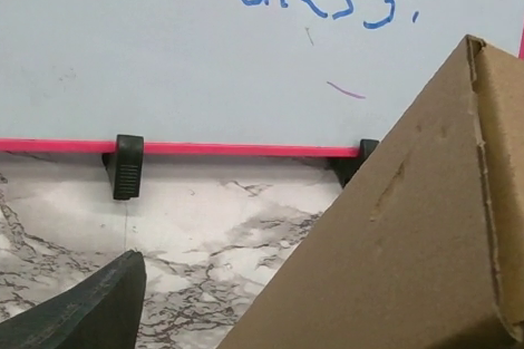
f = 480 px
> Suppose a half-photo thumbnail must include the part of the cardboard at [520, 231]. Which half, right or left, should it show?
right
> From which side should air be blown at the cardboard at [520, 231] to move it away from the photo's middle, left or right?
left
